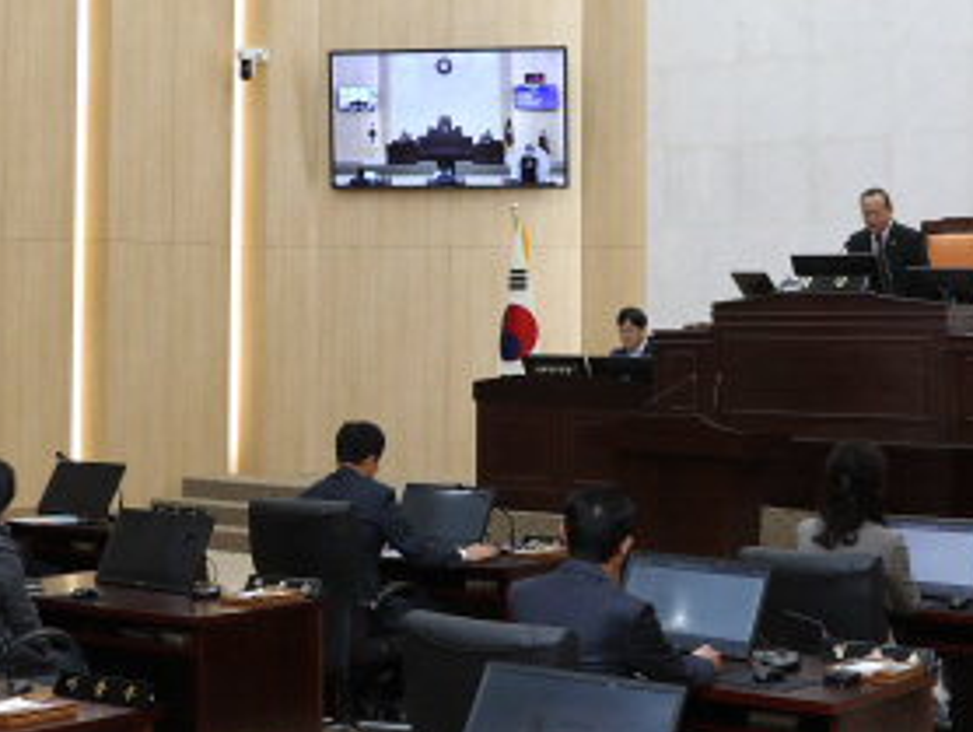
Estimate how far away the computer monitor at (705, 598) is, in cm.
494.5
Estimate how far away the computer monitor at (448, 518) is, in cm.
714.6
